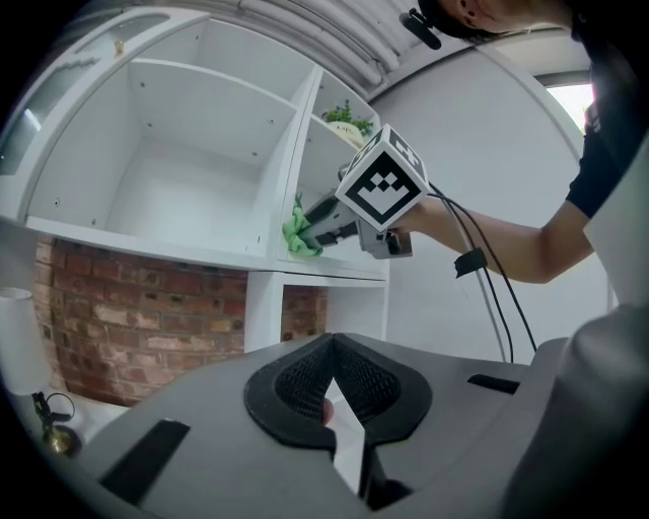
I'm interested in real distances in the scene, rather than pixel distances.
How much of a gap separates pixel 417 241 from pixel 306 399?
2.423 feet

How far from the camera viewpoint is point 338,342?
9.7cm

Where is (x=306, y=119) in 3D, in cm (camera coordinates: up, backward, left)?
(28.3, -24.7, 4.3)

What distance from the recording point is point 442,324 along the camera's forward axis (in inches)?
20.31

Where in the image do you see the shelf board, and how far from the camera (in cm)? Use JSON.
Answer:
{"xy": [340, 268], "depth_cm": 27.6}

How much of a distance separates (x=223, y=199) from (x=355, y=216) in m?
0.387

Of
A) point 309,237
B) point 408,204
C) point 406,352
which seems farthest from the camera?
point 309,237

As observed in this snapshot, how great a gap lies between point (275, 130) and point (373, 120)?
0.425m

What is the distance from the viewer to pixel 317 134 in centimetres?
30.0

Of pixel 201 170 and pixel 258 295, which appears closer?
pixel 258 295

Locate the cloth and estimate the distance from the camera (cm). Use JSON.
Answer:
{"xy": [295, 231], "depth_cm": 21.8}

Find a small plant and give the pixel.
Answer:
(349, 114)

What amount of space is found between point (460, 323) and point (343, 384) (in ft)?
2.164

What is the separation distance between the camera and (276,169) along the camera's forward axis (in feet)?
0.787

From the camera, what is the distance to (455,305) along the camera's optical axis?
493mm

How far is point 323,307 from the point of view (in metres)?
0.616

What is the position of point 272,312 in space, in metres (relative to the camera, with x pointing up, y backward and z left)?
(-0.074, -0.194, 0.075)

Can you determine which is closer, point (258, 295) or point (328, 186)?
point (258, 295)

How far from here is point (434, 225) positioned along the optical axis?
161 millimetres

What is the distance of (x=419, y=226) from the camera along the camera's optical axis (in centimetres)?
17.3
